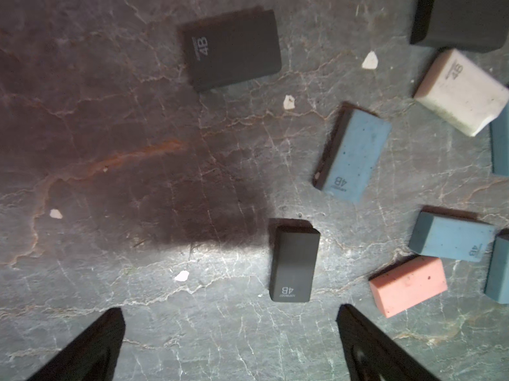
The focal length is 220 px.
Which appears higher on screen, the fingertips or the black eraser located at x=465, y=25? the black eraser located at x=465, y=25
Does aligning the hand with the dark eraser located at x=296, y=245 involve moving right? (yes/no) yes
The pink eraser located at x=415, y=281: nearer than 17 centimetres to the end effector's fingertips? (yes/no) yes
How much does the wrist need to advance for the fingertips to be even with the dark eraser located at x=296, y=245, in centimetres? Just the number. 4.0
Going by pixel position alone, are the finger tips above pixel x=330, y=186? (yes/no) no
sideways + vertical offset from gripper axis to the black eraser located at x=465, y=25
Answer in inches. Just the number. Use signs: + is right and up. 4.6, 4.3
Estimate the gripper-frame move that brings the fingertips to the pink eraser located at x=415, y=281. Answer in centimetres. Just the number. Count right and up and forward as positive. 12.0, -2.4, 4.0
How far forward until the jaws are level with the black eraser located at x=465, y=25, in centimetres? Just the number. 7.1
